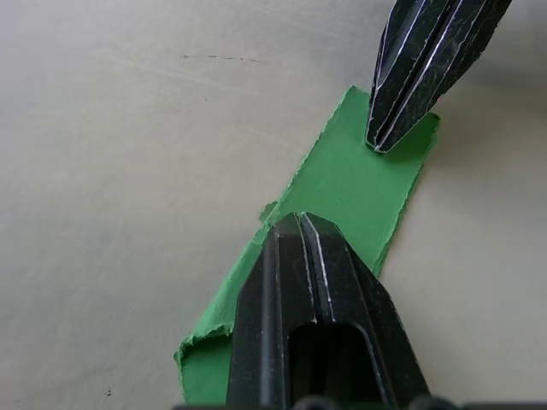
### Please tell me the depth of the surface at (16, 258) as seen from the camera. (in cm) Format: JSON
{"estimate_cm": 9}

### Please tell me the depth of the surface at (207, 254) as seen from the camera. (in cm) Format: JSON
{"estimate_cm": 10}

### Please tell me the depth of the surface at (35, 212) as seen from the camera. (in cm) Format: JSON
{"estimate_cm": 10}

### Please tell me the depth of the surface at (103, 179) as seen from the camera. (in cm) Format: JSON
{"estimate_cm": 11}

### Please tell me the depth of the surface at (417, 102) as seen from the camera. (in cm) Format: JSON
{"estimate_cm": 11}

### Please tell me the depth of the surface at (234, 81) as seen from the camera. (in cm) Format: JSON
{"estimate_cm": 13}

